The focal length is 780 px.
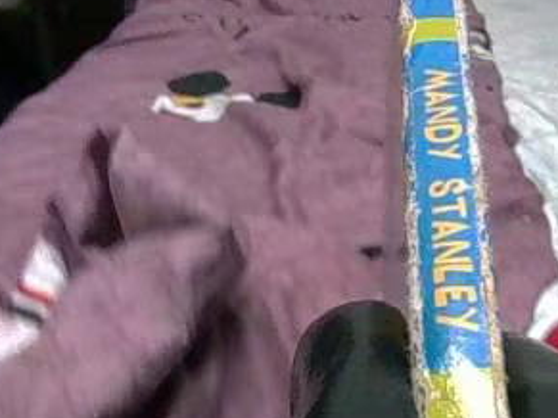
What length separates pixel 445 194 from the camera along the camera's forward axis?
0.287 ft

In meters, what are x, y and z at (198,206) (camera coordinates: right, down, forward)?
(-0.023, 0.000, 0.241)

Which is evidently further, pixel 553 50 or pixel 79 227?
pixel 553 50

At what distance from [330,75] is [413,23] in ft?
2.075

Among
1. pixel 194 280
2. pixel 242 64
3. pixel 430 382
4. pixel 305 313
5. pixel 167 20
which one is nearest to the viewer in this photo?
pixel 430 382

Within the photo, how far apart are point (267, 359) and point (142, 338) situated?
5.7 centimetres

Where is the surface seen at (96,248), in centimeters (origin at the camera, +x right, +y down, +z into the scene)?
(-6.8, 1.6, 30.7)

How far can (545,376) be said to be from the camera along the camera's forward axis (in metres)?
0.073

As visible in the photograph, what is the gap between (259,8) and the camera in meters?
0.974

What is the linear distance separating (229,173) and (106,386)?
1.150ft

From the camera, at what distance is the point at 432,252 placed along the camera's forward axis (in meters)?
0.082

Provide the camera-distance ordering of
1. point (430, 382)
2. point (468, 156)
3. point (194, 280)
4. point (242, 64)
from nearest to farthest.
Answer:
point (430, 382)
point (468, 156)
point (194, 280)
point (242, 64)

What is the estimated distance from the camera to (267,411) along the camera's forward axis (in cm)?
23.8

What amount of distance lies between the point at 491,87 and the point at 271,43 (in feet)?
0.813

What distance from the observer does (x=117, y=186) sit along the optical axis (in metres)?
0.275

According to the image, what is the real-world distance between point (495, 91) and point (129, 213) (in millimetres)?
525

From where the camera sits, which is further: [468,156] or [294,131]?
[294,131]

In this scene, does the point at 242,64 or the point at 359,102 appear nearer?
the point at 359,102

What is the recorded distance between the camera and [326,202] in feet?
1.582

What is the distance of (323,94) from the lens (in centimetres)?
66.5

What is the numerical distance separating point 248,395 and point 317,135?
1.259ft

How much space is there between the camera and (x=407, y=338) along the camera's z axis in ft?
0.269

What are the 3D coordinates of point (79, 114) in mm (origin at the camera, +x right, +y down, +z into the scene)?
(-158, -74, 672)
